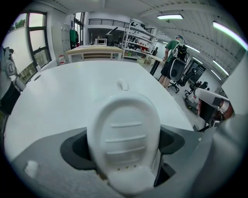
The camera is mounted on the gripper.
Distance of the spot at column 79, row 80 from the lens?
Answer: 7.1 in
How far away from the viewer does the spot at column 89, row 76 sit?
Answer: 8.1 in
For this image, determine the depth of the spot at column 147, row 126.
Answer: 2.9 in
